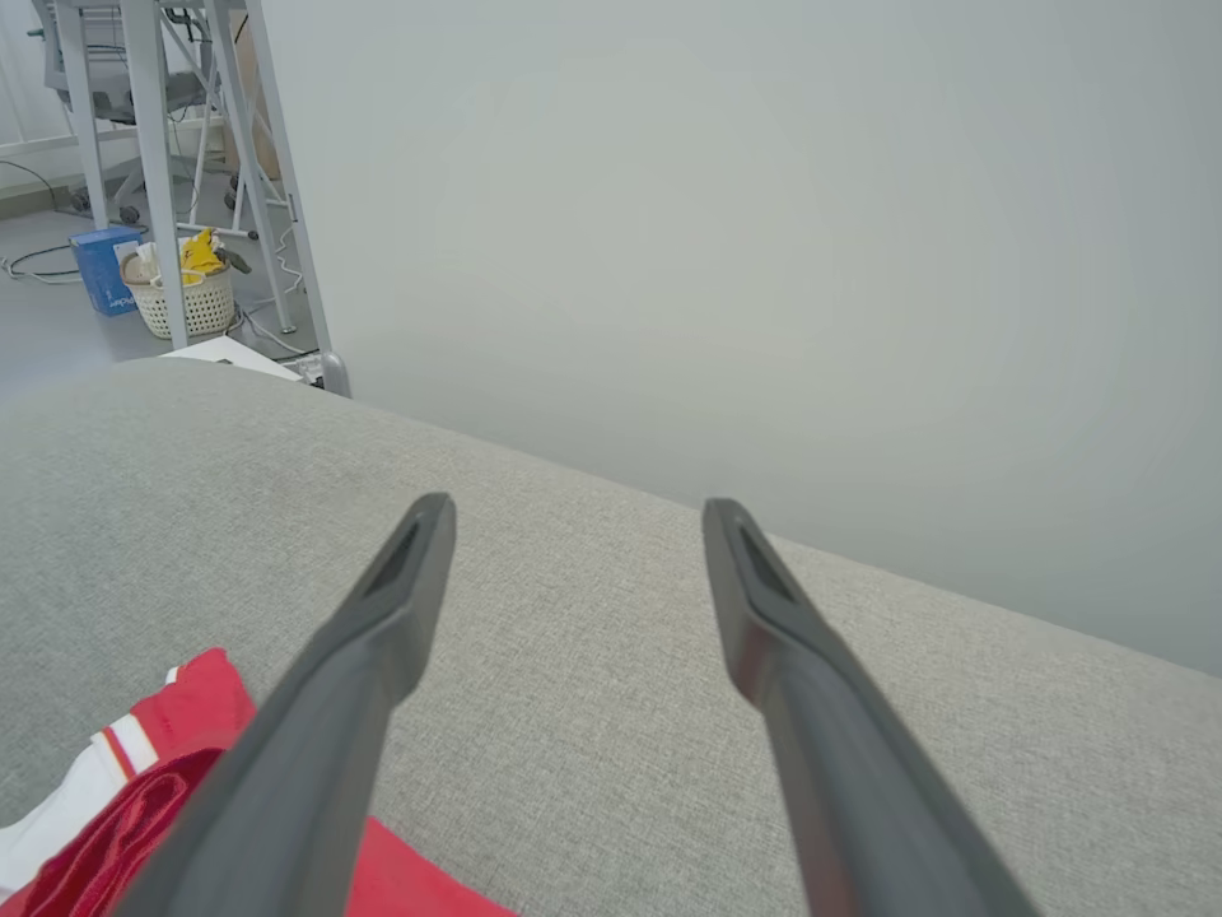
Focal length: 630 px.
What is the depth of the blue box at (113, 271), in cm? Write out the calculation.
Actual size ≈ 22.9 cm
Endpoints: (104, 229), (123, 312)
Size in pixels = √((123 - 104)² + (312 - 229)²) = 85 px
Depth = focal length · actual size / size in pixels = 630 · 22.9 / 85 = 169.7 cm
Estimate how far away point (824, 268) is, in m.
0.494
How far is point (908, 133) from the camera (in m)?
0.423
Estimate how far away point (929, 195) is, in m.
0.433
